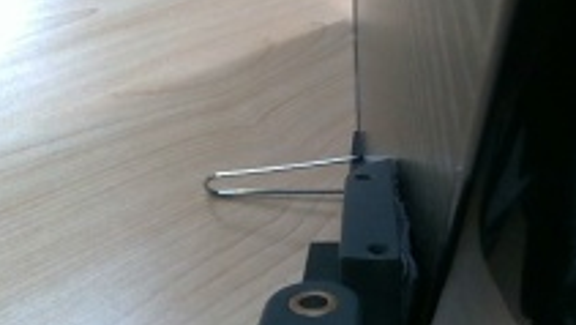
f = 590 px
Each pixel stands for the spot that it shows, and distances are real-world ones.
how far away is point (132,47) from point (107,110)
0.046 meters
Given point (517,301) and point (107,110), return the one farther from the camera.
point (107,110)
Need depth of point (236,69) from the camera.
0.340 meters
How far is point (375,323) from where the picture was taken?
0.080 meters
What's the camera's distance to point (132,47)?
0.331 meters
